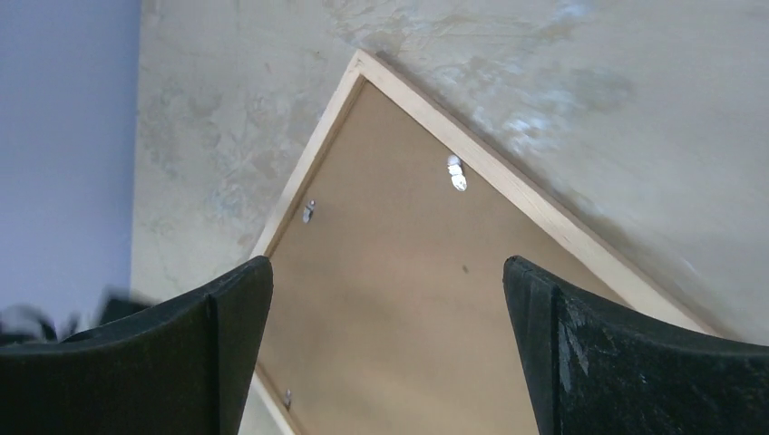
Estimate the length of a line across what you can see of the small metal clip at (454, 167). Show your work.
Physical size ≈ 2.7 cm
Edges: (451, 155), (461, 190)
Size in pixels = √((461 − 451)² + (190 − 155)²) = 36 px
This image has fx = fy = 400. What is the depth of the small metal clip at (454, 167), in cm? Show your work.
Depth = focal length × physical size ÷ size in pixels = 400 × 2.7 ÷ 36 = 30.0 cm
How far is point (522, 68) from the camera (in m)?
0.249
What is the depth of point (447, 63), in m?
0.277
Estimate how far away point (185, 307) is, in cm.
9.3
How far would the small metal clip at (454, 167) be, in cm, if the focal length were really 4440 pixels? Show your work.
Depth = focal length × physical size ÷ size in pixels = 4440 × 2.7 ÷ 36 = 333.0 cm
